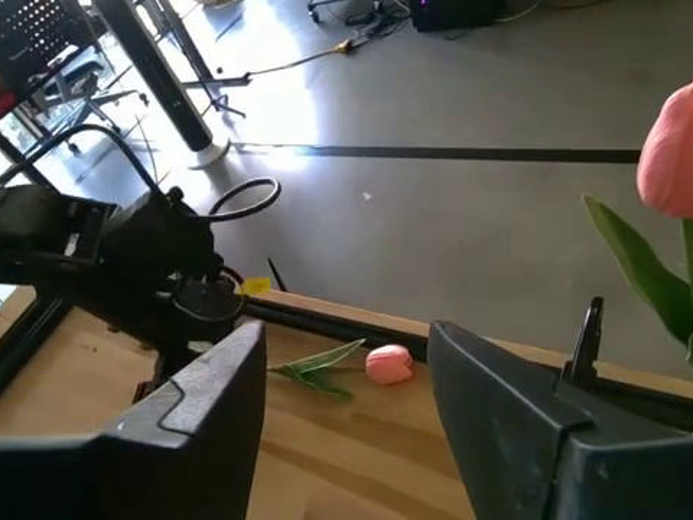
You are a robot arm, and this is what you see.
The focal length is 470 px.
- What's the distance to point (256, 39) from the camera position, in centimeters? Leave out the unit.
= 348.5
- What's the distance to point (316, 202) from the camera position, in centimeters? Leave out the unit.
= 208.0
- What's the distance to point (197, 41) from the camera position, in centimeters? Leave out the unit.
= 382.7
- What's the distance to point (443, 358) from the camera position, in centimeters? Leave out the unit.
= 9.8
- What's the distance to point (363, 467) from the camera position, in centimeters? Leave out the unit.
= 43.4
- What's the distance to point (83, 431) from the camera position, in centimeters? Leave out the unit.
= 55.7
